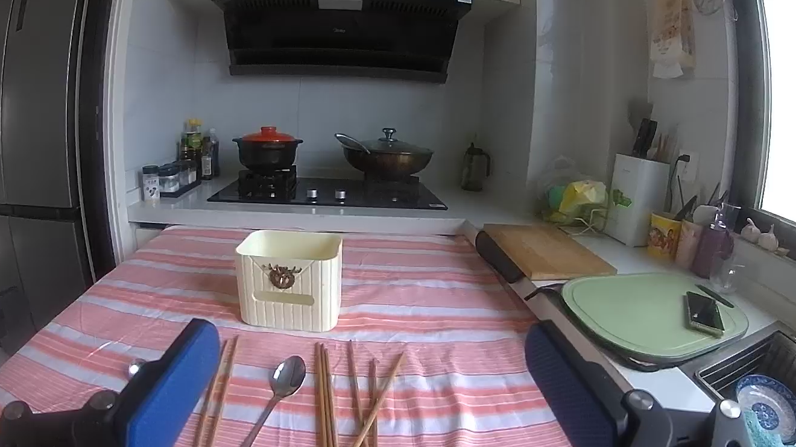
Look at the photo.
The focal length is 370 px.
Report the point-to-point distance between the green board @ (637,312) and the cream utensil holder @ (288,274). (in centimetres) Return JSON.
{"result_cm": 55.7}
will need to grip the cream utensil holder, how wide is it
(in centimetres) Return JSON.
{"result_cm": 15.6}
distance camera the wooden board @ (546,255)
(in centimetres) Return JSON.
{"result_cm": 70.1}
